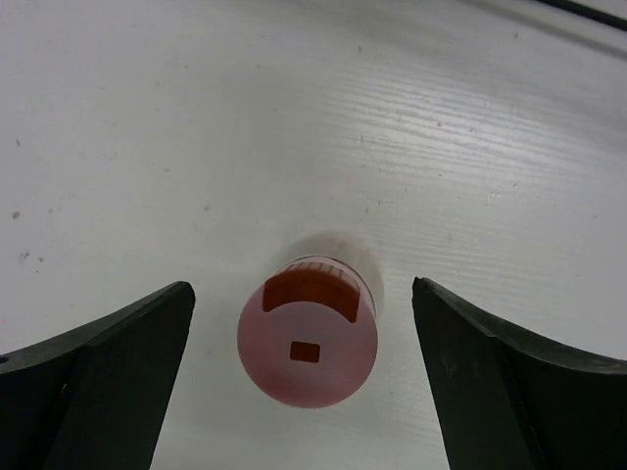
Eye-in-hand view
depth of the spot at pixel (524,302) = 0.221 m.
viewer distance to the spot at pixel (534,166) = 0.218 m.
camera-to-spot at pixel (85,443) distance = 0.080 m.
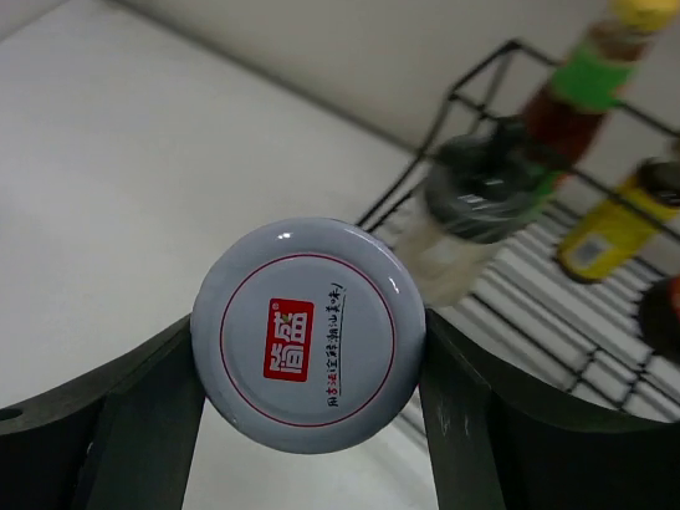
depth of the spot at pixel (390,127) = 0.632 m.
viewer distance to the spot at pixel (422,128) = 0.606 m.
camera-to-spot at pixel (471,44) distance = 0.495 m.
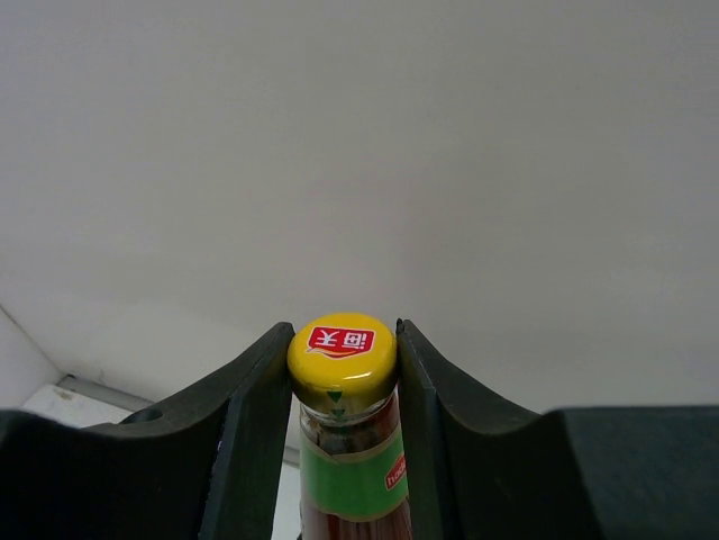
depth of the spot at pixel (263,235) = 0.364 m.
viewer distance to the spot at pixel (61,277) = 0.536 m.
camera-to-spot at pixel (422,410) distance = 0.080 m.
